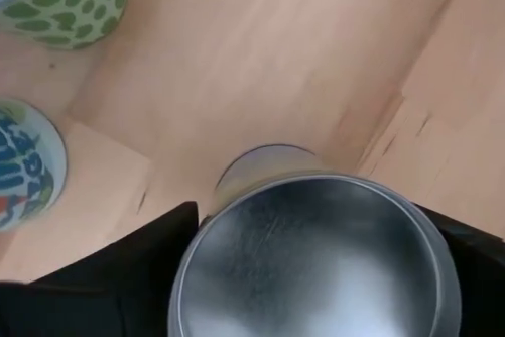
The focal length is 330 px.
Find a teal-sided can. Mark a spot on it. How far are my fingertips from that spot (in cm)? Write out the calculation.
Where the fingertips would meet: at (302, 212), depth ≈ 10.9 cm
Teal-sided can: at (7, 148), depth ≈ 12.0 cm
Ahead = object depth - fingertip depth = 12.0 - 10.9 = 1.1 cm
Right of the fingertips ≈ -10.8 cm
Down from the fingertips ≈ -2.2 cm
Straight-line distance = √(ahead² + right² + down²) = √(1.1² + (-10.8)² + (-2.2)²) = 11.1 cm
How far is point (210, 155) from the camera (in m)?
0.16
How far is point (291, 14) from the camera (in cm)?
15.8
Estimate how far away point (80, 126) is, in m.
0.15
